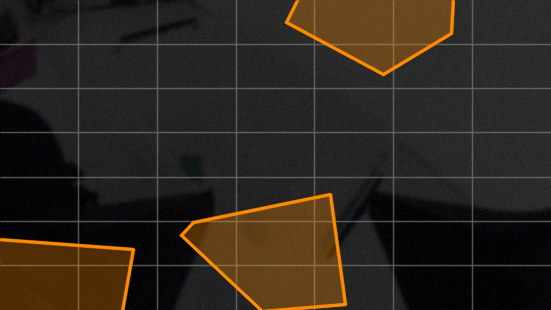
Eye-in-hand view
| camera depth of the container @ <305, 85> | 0.270 meters. |
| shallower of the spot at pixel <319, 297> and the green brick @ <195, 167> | The spot at pixel <319, 297>. |
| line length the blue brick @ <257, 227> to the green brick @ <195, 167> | 0.117 meters. |
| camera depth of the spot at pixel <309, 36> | 0.537 meters. |
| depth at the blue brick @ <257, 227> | 0.292 meters. |
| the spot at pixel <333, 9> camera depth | 0.464 meters. |
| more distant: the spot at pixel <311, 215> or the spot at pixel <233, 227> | The spot at pixel <311, 215>. |
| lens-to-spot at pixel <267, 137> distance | 0.341 meters. |
